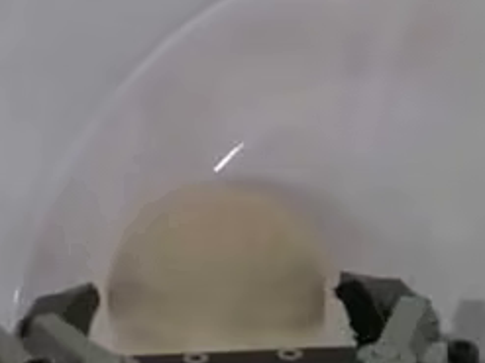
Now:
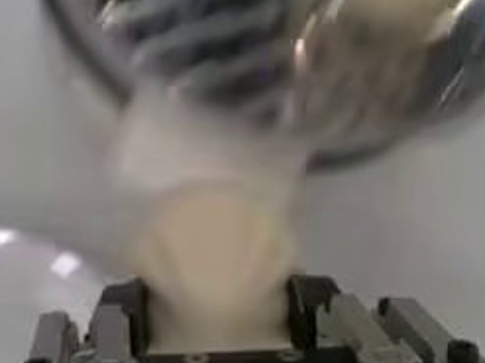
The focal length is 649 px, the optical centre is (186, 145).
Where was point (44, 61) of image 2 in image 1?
out of view
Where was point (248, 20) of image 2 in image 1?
out of view
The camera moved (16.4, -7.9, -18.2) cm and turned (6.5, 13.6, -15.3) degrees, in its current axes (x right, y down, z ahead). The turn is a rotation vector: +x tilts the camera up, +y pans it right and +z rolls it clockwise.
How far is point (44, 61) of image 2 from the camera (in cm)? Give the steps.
In image 1: out of view, so can't triangulate
Depth by eye ≈ 49.3 cm
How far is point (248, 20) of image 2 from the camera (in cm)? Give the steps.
In image 1: out of view, so can't triangulate
Depth by eye ≈ 36.8 cm
